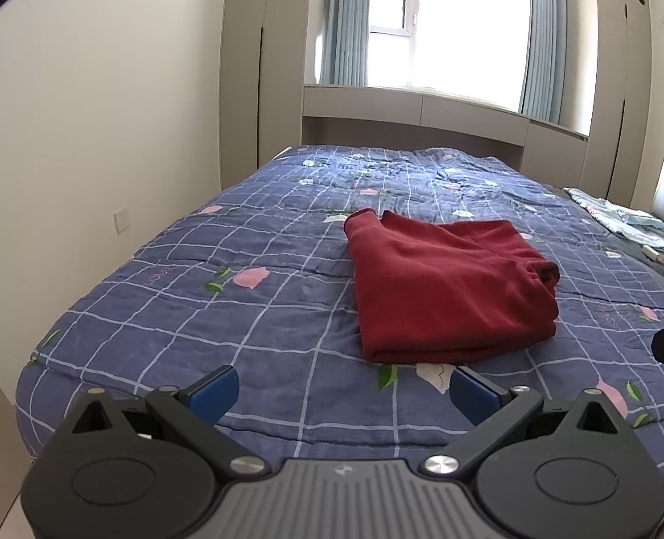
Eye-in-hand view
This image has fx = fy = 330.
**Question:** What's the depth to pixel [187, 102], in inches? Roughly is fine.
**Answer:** 59 in

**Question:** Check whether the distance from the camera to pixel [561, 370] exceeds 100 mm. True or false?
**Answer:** true

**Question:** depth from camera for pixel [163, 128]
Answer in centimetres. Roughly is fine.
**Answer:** 136 cm

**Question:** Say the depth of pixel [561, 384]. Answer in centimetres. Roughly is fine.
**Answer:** 23 cm

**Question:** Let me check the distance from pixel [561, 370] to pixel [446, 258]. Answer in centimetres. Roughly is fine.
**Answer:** 18 cm

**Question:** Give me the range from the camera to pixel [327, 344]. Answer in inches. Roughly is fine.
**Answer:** 11 in

